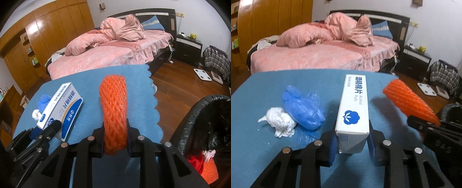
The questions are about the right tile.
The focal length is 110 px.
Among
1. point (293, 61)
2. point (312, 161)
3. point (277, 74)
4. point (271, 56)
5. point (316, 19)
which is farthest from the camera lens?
point (316, 19)

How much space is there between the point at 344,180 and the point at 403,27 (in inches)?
84.54

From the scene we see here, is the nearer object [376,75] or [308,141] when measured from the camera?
[308,141]

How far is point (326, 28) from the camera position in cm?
99.3

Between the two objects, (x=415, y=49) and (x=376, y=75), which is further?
(x=415, y=49)

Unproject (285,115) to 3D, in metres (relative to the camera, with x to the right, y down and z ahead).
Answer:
(-0.089, 0.030, 0.134)

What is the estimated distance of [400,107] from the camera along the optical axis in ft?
0.541

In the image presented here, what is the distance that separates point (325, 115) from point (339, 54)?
56.7cm

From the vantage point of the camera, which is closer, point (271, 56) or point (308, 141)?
point (308, 141)

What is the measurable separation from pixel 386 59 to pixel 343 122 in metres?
1.324

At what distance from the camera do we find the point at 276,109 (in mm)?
129

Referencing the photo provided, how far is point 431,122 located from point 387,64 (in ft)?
4.176

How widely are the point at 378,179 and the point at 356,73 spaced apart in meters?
0.293

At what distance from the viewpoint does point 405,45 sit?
5.145ft

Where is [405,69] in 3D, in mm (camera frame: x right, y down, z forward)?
(970, -408, 1523)

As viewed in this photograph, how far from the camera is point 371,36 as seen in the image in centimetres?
96.1

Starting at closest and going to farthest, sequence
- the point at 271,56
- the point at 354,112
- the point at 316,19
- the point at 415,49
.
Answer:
the point at 354,112 → the point at 271,56 → the point at 415,49 → the point at 316,19

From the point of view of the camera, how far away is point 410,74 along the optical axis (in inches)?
59.42

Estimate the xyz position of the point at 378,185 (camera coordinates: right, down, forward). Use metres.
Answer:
(0.041, 0.122, 0.098)

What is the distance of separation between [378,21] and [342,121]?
2.201 m

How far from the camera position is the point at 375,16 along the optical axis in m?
1.642

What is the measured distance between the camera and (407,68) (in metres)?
1.499

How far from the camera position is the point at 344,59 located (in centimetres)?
61.8
